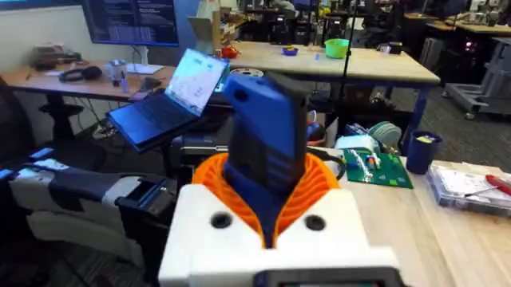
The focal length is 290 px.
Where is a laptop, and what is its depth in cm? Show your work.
Pixel: (156, 115)
Opposite edges: (127, 138), (222, 61)
Size in pixels = sqrt((222 - 127)^2 + (138 - 61)^2) = 122 px
Physical size: about 43.3 cm
Distance from the camera = focal length * physical size / size in pixels = 290 * 43.3 / 122 = 102.9 cm
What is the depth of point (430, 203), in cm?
69.5
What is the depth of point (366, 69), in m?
2.435
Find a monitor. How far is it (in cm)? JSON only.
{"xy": [126, 22], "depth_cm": 185.0}
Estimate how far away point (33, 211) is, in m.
0.421
